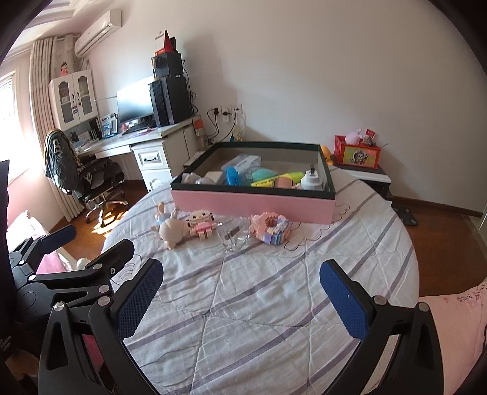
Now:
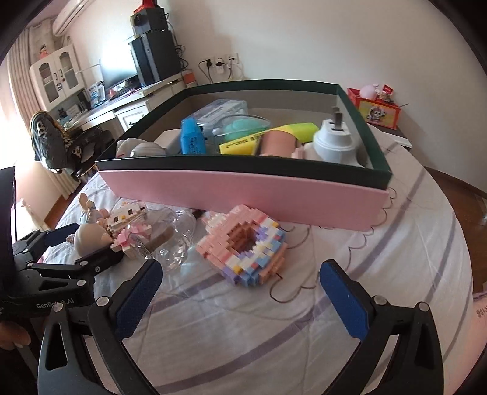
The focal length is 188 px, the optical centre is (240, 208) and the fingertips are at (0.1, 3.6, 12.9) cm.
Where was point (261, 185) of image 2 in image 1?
[277, 200]
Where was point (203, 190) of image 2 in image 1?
[248, 203]
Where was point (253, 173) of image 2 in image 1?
[274, 195]
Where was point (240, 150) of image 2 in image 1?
[264, 185]
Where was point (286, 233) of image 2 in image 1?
[290, 222]
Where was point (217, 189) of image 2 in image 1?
[255, 202]
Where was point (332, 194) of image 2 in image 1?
[310, 203]
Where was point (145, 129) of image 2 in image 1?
[195, 168]
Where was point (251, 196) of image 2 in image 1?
[272, 206]
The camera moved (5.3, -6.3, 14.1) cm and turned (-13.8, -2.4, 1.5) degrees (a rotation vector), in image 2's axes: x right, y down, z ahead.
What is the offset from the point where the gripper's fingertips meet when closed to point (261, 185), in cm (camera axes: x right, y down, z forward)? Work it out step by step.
Same point in image 1: (277, 200)
Lens distortion: small
With the camera's turn undone = (277, 200) rotated by (13.8, 2.4, -1.5) degrees = (286, 152)
Parallax in y = 152 − 185 = -33 px
Pixels from centre = 152 − 208 = -56 px
Depth = (focal length × move down − pixels from centre × move ahead) ÷ parallax = (188 × (-6.3) − (-56) × 14.1) ÷ (-33) = (-1184.4 − (-789.6)) ÷ (-33) = -394.8 ÷ (-33) = 12.0 cm
Right of the camera = (x − centre x) × depth ÷ focal length = (261 − 240) × 12.0 ÷ 188 = 1.3 cm
Down from the camera = (y − centre y) × depth ÷ focal length = (185 − 208) × 12.0 ÷ 188 = -1.5 cm
Offset = (right, down, depth) − fingertips = (1.3, -1.5, 12.0) − (0.1, 3.6, 12.9) = (1.2, -5.1, -0.9) cm
Between the fingers? no
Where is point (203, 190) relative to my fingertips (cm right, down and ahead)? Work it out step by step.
Same point in image 1: (248, 203)
Lens distortion: small
With the camera's turn undone = (248, 203) rotated by (13.8, 2.4, -1.5) degrees = (256, 156)
Parallax in x = 256 − 203 = 53 px
Pixels from centre = 256 − 240 = 16 px
Depth = (focal length × move right − pixels from centre × move ahead) ÷ parallax = (188 × 5.3 − 16 × 14.1) ÷ 53 = (996.4 − 225.6) ÷ 53 = 770.8 ÷ 53 = 14.5 cm
Right of the camera = (x − centre x) × depth ÷ focal length = (203 − 240) × 14.5 ÷ 188 = -2.9 cm
Down from the camera = (y − centre y) × depth ÷ focal length = (190 − 208) × 14.5 ÷ 188 = -1.4 cm
Offset = (right, down, depth) − fingertips = (-2.9, -1.4, 14.5) − (0.1, 3.6, 12.9) = (-3.0, -5.0, 1.6) cm
Between the fingers? no
